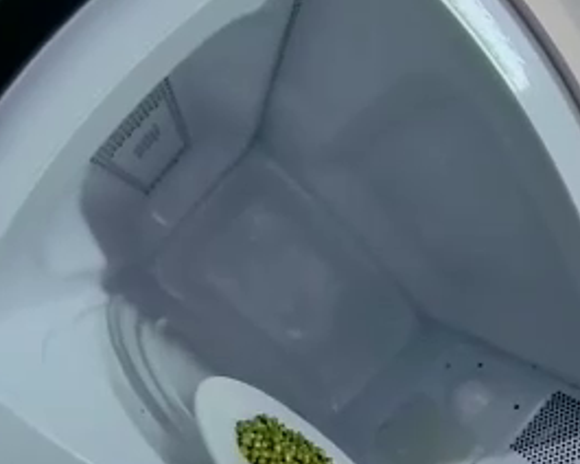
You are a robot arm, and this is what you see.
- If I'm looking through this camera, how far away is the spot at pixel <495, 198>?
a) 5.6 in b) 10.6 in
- a)
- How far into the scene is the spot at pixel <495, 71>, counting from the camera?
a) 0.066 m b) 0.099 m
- b)
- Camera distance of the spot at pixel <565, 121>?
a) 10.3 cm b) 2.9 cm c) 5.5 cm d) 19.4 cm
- a)
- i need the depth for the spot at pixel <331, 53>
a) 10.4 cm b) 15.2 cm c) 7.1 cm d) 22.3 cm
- b)
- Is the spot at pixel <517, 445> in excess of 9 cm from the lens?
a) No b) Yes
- b)
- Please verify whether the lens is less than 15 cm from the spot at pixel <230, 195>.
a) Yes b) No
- b)
